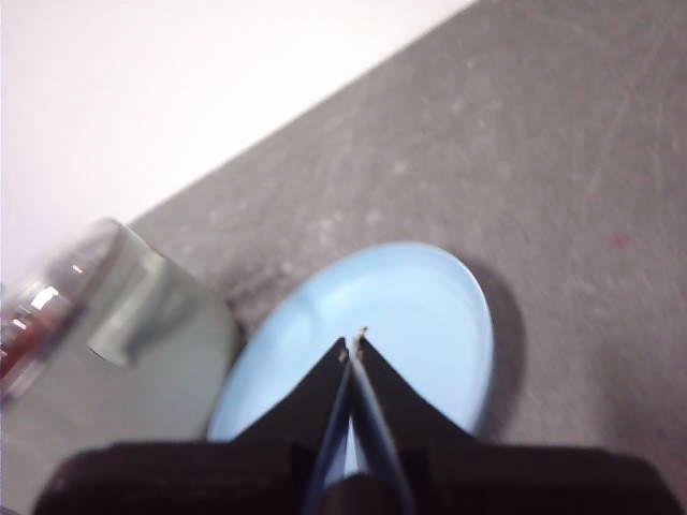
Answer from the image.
<question>Please estimate the fingertips' distance from the blue plate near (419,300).</question>
<answer>192 mm</answer>
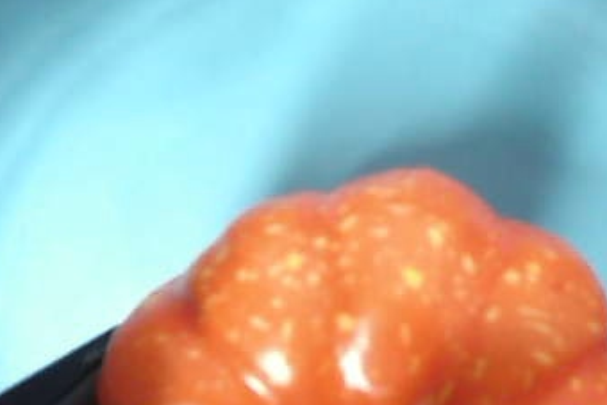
<question>Please estimate the fingertips' distance from the plate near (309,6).</question>
<answer>72 mm</answer>
